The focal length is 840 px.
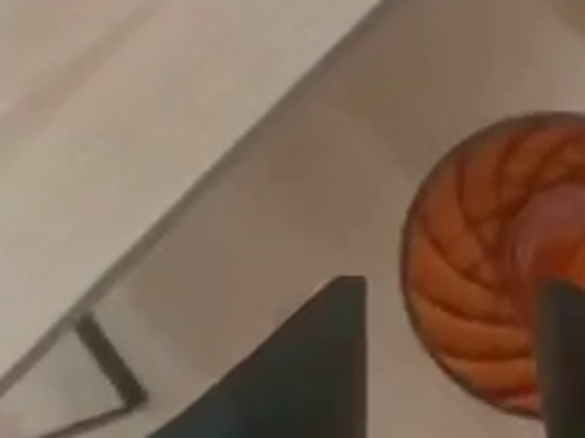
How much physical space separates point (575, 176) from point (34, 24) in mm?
174

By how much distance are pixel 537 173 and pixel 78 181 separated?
0.454 feet

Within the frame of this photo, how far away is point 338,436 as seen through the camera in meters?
0.08

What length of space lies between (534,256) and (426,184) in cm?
3.9

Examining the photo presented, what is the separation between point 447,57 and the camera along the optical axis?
1.182 feet

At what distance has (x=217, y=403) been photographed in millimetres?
73

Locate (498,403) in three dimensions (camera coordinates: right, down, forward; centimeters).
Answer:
(6.1, 5.4, 24.5)

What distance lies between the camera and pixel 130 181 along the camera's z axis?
0.842 ft

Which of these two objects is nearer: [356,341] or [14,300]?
[356,341]

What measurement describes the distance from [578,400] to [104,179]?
195 millimetres

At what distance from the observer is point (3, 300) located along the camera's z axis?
0.27 metres

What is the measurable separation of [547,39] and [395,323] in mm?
138

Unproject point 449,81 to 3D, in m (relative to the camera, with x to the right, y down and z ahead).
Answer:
(0.069, -0.060, 0.359)

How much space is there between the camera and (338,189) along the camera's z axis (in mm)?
379

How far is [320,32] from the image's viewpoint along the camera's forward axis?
0.23 m

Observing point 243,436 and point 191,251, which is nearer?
point 243,436

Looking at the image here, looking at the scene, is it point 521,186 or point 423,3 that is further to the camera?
point 423,3

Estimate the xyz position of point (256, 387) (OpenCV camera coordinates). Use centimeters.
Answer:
(-0.3, 1.5, 7.5)

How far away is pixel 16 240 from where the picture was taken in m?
0.27

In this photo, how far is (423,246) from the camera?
25.1cm

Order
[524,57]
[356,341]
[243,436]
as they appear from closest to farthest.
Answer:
[243,436] → [356,341] → [524,57]

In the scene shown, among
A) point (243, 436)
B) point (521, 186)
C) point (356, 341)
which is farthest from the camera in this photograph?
point (521, 186)

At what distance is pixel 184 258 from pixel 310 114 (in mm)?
92
